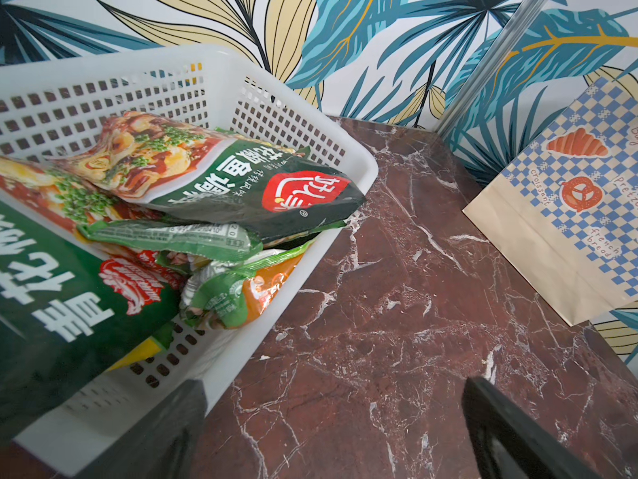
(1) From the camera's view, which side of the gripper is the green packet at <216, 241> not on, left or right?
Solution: right
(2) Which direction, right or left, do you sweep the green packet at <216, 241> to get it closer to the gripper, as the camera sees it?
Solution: right
